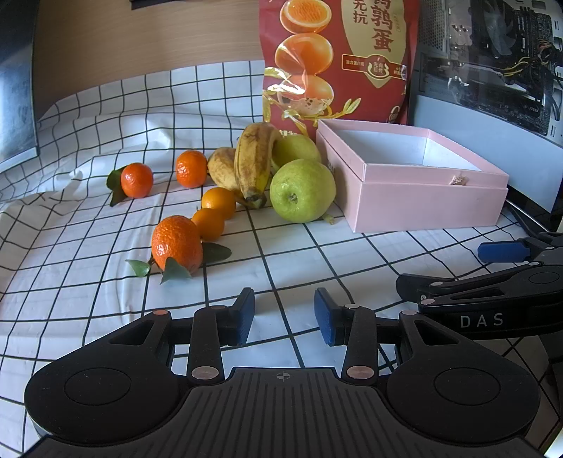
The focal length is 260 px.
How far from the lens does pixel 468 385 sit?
4.6 centimetres

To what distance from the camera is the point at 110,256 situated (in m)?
0.207

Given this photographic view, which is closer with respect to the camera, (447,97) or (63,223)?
(63,223)

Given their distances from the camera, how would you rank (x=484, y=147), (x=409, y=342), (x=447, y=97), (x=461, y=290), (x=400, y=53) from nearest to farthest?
1. (x=409, y=342)
2. (x=461, y=290)
3. (x=484, y=147)
4. (x=400, y=53)
5. (x=447, y=97)

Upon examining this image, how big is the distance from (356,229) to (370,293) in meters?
0.072

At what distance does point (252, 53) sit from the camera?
386mm

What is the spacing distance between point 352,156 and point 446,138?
0.222m

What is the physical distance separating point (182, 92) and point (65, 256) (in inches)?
13.08

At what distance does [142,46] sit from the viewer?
12.77 inches

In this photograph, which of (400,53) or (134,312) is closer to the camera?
(134,312)

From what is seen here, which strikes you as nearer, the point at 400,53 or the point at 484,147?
the point at 484,147

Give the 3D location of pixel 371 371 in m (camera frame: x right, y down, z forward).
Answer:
(0.024, 0.037, 0.061)

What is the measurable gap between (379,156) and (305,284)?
283 mm

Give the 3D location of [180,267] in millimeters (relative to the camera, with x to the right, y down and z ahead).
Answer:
(-68, 23, 167)

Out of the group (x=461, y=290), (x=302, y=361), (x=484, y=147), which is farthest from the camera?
(x=484, y=147)

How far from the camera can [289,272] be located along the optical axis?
0.195 m

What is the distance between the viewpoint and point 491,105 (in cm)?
32.0

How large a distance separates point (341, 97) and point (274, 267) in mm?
291

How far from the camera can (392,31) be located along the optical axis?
29.9 centimetres

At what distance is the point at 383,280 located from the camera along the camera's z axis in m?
0.185

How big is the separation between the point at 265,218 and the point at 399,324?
0.188 metres

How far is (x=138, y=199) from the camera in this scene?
11.79 inches

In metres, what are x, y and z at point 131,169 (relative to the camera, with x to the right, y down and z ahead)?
(-0.188, -0.078, 0.283)
